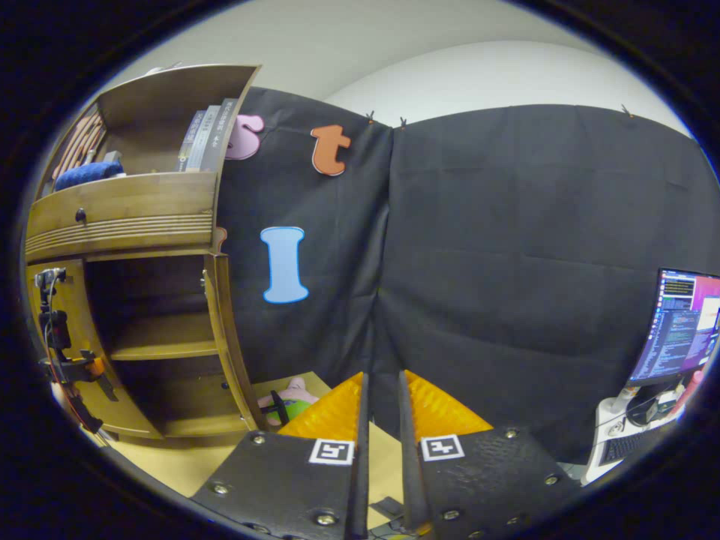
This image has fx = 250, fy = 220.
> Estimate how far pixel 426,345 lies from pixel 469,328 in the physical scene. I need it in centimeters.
20.9 cm
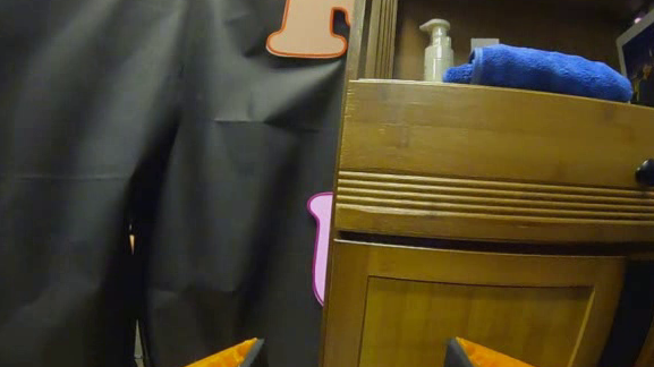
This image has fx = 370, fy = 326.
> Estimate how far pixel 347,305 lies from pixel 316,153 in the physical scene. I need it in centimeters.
41.9 cm
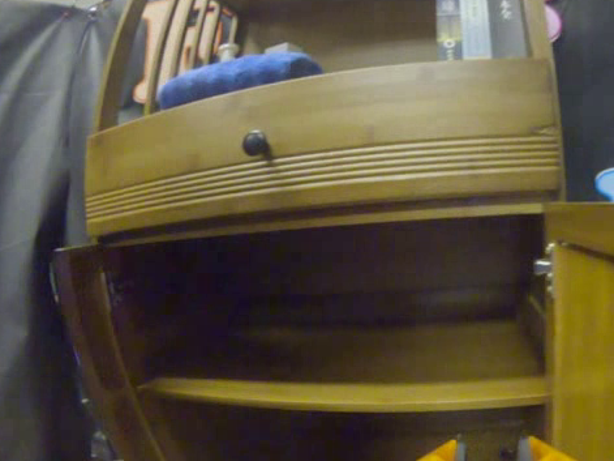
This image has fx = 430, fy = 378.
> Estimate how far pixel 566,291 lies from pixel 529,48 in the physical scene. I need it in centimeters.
30.7 cm
